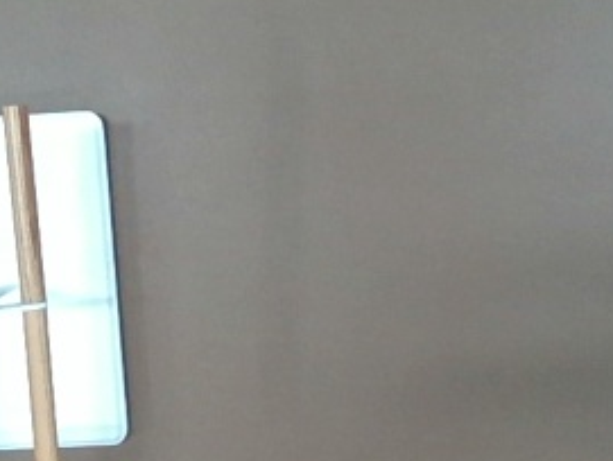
Q1. How far off is the spot at pixel [100, 326] from whoever took this picture (cm)? Tell me briefly.
A1. 62.3 cm from the camera.

Q2. Who's closer to the camera, the spot at pixel [510, 53] or the spot at pixel [26, 326]? Tell me briefly.
A2. Going with the spot at pixel [26, 326].

Q3. What's the distance to the tray at pixel [75, 227] from the camera position (cm)? Tell me briefly.
A3. The camera is 62.0 cm from the tray at pixel [75, 227].

Q4. Tell me the distance from the viewpoint to the spot at pixel [360, 161]. Use cm. Tell me briefly.
A4. Roughly 62.6 cm from the viewpoint.

